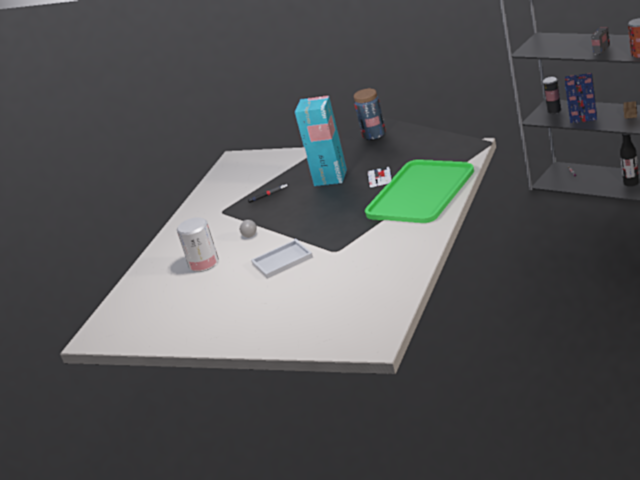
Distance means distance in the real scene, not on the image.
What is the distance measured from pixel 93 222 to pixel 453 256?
5.812 ft

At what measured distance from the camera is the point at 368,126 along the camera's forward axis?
10.303 ft

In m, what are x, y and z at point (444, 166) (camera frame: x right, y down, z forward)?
(0.310, -0.183, 2.935)

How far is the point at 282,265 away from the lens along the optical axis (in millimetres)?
2679

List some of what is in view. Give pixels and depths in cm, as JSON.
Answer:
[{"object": "tray", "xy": [420, 191], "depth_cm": 285.2}]

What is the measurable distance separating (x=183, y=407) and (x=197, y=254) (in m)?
1.292

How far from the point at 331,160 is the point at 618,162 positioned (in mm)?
2050

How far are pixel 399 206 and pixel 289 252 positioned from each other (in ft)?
0.952

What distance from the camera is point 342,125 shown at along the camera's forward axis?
5.550m

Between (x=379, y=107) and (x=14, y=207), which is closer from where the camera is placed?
(x=379, y=107)

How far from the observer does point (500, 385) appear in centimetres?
363.2

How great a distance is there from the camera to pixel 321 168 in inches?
117.29

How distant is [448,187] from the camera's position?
283.7 centimetres

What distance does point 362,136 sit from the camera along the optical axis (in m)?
3.178

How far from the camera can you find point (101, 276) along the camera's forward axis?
15.794 ft

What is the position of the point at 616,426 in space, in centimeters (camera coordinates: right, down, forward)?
(84.5, 53.1, 335.7)

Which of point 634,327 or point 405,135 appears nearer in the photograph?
point 405,135

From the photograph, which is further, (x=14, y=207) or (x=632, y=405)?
(x=14, y=207)
